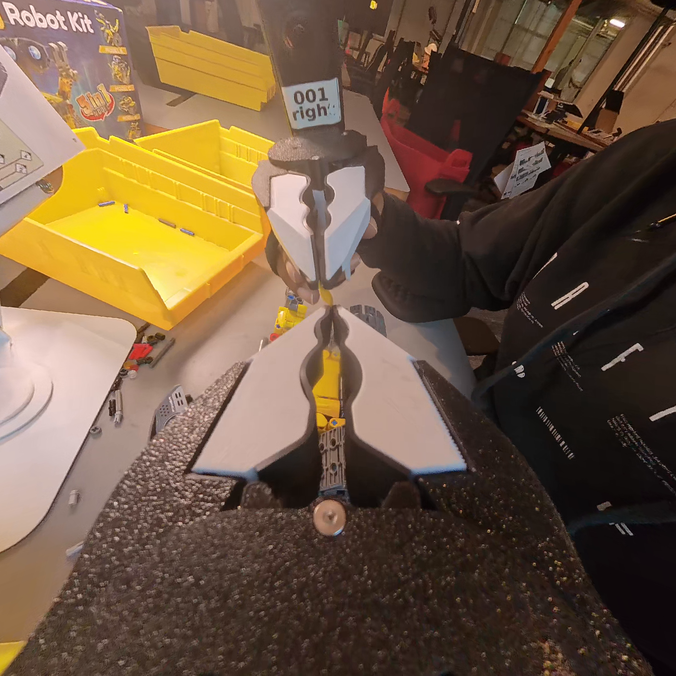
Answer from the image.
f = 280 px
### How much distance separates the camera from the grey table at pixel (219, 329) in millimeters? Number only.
366

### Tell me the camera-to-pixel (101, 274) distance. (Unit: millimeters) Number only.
296

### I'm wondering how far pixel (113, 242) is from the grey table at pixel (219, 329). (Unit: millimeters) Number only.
223

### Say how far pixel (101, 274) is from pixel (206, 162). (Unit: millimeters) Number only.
398

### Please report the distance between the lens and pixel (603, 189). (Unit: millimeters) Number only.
284

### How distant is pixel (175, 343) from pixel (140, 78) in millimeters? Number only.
837

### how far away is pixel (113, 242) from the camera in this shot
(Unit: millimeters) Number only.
416

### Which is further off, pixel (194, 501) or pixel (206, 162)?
pixel (206, 162)

